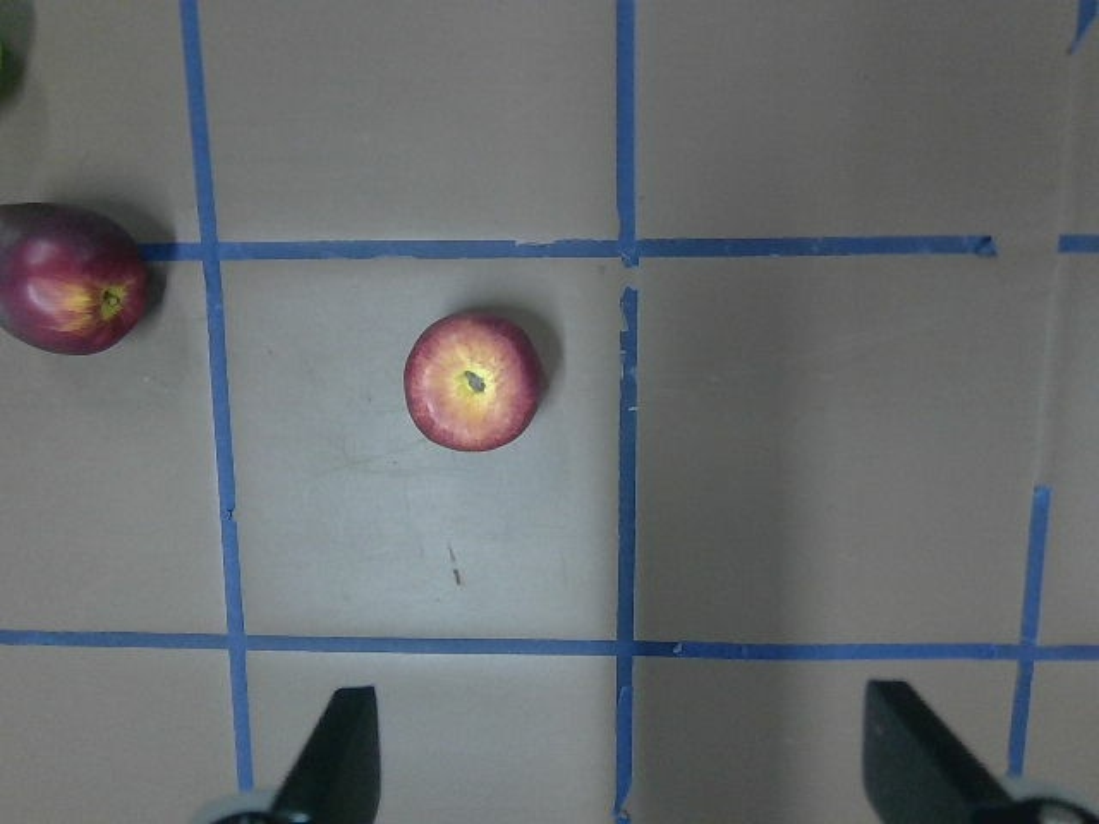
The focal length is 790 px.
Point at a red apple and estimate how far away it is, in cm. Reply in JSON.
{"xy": [74, 278], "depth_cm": 42.2}
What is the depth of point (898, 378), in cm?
46.7
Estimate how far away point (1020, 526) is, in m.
0.477
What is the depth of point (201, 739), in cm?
51.3
